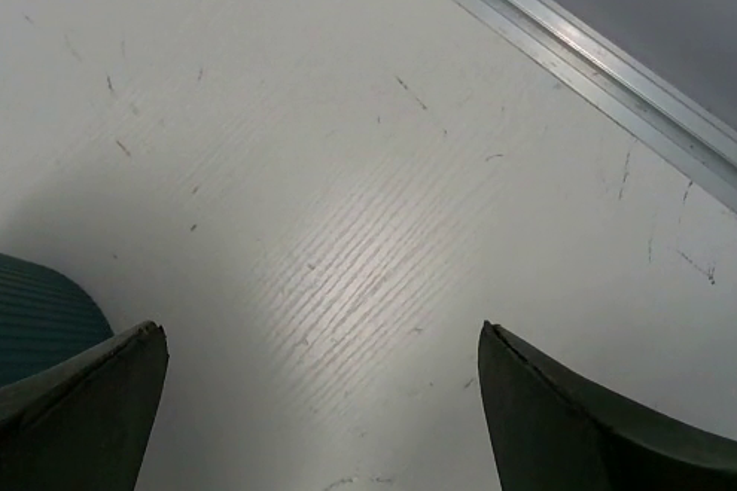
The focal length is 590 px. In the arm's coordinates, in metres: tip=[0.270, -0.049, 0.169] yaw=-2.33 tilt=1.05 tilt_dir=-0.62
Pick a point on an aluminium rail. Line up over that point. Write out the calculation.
Aluminium rail: pixel (585, 58)
Where the gripper would land: (402, 350)
Offset right in the picture ≈ 0.099 m
Offset up in the picture ≈ 0.162 m
Picture right, in the arm's axes = (cos(yaw), sin(yaw)) = (cos(-2.33), sin(-2.33)) = (-0.688, -0.725)
Picture up, in the arm's axes = (-sin(yaw), cos(yaw)) = (0.725, -0.688)
Move = offset right × picture right + offset up × picture up = 0.099 × (-0.688, -0.725) + 0.162 × (0.725, -0.688) = (0.049, -0.183) m
Goal = tip + move = (0.270, -0.049) + (0.049, -0.183) = (0.319, -0.232) m
Length of the move = √(0.049² + (-0.183)²) = 0.189 m
Lined up to begin with (within 0.02 m)? 0.189 ≥ 0.02, so no
